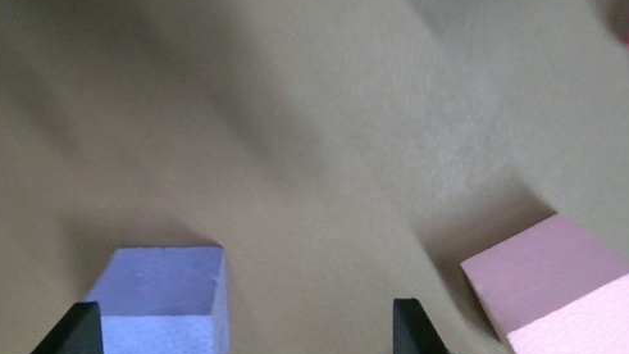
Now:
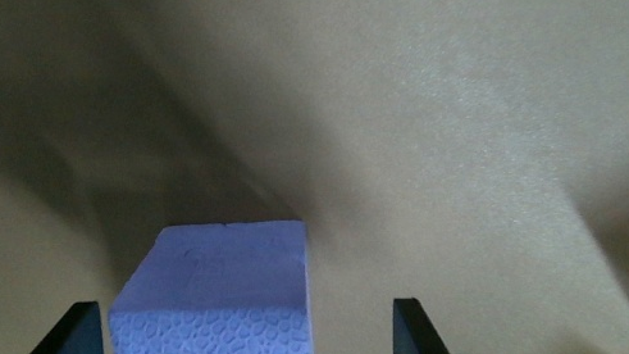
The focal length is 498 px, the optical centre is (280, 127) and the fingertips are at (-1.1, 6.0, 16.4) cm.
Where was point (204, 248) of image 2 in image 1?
[146, 267]
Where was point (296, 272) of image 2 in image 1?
[207, 290]
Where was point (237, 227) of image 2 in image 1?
[172, 251]
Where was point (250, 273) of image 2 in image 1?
[175, 289]
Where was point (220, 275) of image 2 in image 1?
[155, 289]
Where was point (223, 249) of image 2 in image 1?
[159, 268]
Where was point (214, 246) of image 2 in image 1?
[153, 266]
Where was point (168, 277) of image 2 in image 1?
[118, 290]
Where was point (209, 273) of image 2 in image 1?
[147, 288]
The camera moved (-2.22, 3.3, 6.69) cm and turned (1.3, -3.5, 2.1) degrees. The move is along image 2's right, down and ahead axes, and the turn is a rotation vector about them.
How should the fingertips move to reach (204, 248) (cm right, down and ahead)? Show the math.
In image 1: (146, 267)
Lens distortion: small
Corrected for the turn = (146, 267) rotated by (-1.3, 3.5, -2.1) degrees = (183, 281)
Parallax in y = 281 - 248 = 33 px
Pixels from centre = 281 - 127 = 154 px
Depth = (focal length * move down - pixels from centre * move ahead) / parallax = (498 * 3.3 - 154 * 6.69) / 33 = (1643.4 - 1030.26) / 33 = 613.14 / 33 = 18.6 cm
Right of the camera = (x - centre x) * depth / focal length = (204 - 280) * 18.6 / 498 = -2.8 cm
Down from the camera = (y - centre y) * depth / focal length = (248 - 127) * 18.6 / 498 = 4.5 cm
From the fingertips = (right, down, depth) - fingertips = (-2.8, 4.5, 18.6) - (-1.1, 6.0, 16.4) = (-1.7, -1.5, 2.2) cm
Between the fingers? no
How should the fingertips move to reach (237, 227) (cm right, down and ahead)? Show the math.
In image 1: (172, 251)
Lens distortion: small
Corrected for the turn = (172, 251) rotated by (-1.3, 3.5, -2.1) degrees = (208, 265)
Parallax in y = 265 - 227 = 38 px
Pixels from centre = 265 - 127 = 138 px
Depth = (focal length * move down - pixels from centre * move ahead) / parallax = (498 * 3.3 - 138 * 6.69) / 38 = (1643.4 - 923.22) / 38 = 720.18 / 38 = 19.0 cm
Right of the camera = (x - centre x) * depth / focal length = (237 - 280) * 19.0 / 498 = -1.6 cm
Down from the camera = (y - centre y) * depth / focal length = (227 - 127) * 19.0 / 498 = 3.8 cm
From the fingertips = (right, down, depth) - fingertips = (-1.6, 3.8, 19.0) - (-1.1, 6.0, 16.4) = (-0.5, -2.2, 2.6) cm
Between the fingers? no
